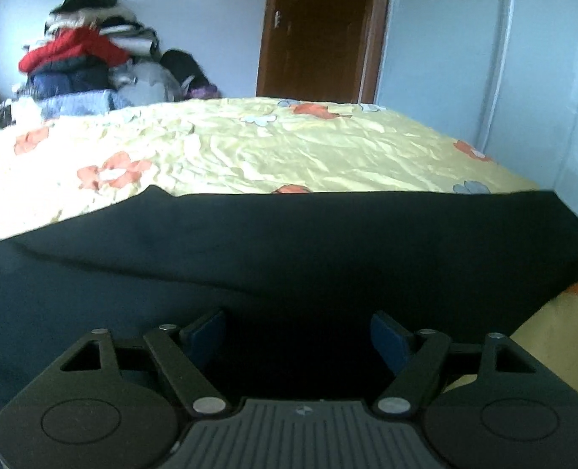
Operator: What's the depth of the yellow flowered cover located at <287, 148> in this frame? (in cm) Roughly is fine. Use a full sentence.
Robot: Measured from the camera, the yellow flowered cover located at <287, 148> is 39 centimeters away.
Operator: Checking: how far is the white wardrobe located at <539, 62> from the yellow flowered cover located at <287, 148>? (in cm) Roughly is fine. Use a full sentence.
Robot: A string stretched from the white wardrobe located at <539, 62> to the yellow flowered cover located at <287, 148> would measure 76 centimeters.
Operator: what depth is the red jacket located at <75, 49> at
(in cm) Roughly is fine. Use a full sentence.
Robot: By my estimate, the red jacket located at <75, 49> is 113 centimeters from the camera.
Operator: What's the 3D distance the spot at <122, 461> to the spot at <98, 258>? (in cm) Roughly is fine. Use a full sentence.
Robot: The vector from the spot at <122, 461> to the spot at <98, 258> has a length of 16 centimeters.
Operator: Compute the depth of the brown wooden door located at <320, 29> in camera coordinates. (in cm) Roughly is fine. Use a full sentence.
Robot: From the viewpoint of this photo, the brown wooden door located at <320, 29> is 204 centimeters away.
Operator: Say the depth of the white wardrobe located at <539, 62>. (in cm) Roughly is fine. Use a full sentence.
Robot: In this image, the depth of the white wardrobe located at <539, 62> is roughly 53 centimeters.
